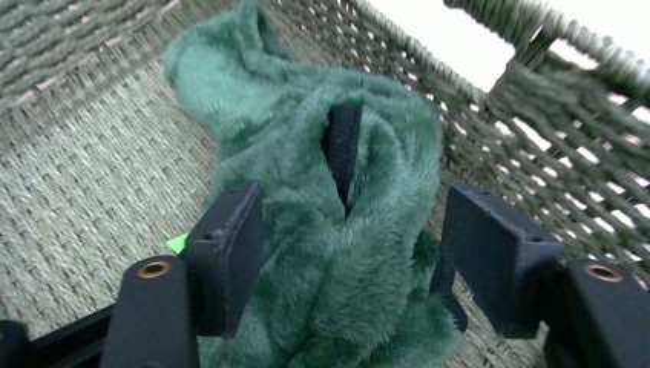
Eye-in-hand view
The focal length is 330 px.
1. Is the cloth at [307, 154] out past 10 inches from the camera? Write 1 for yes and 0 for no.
0
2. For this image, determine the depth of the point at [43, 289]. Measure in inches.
7.8 inches
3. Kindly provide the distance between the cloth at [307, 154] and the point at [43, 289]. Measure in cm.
19.2 centimetres
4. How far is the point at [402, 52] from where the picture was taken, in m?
0.157 metres
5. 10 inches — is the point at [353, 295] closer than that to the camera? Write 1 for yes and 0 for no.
1
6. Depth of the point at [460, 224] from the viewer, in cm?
9.3 centimetres
